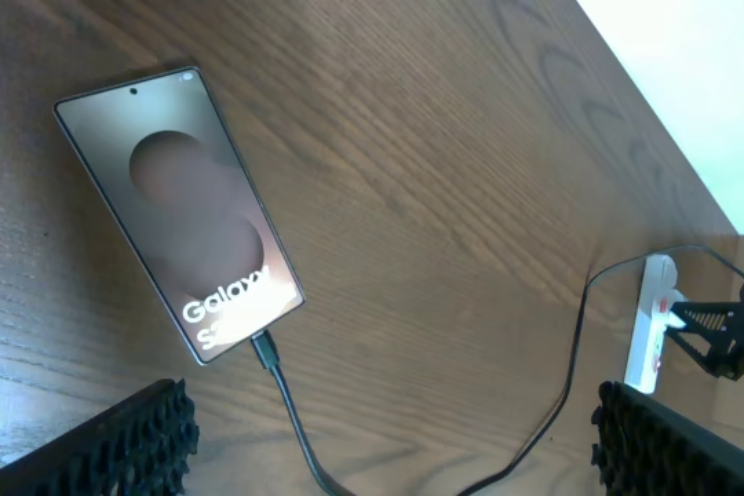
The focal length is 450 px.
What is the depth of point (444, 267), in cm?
40.7
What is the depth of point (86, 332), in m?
0.235
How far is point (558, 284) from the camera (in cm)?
53.1
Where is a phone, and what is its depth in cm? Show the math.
Location: (143, 126)
Edge pixels: (121, 84), (262, 327)
Apparent size = sqrt((262 - 121)^2 + (327 - 84)^2) = 281 px
Real size: about 15.8 cm
Distance from the camera = focal length * real size / apparent size = 450 * 15.8 / 281 = 25.3 cm
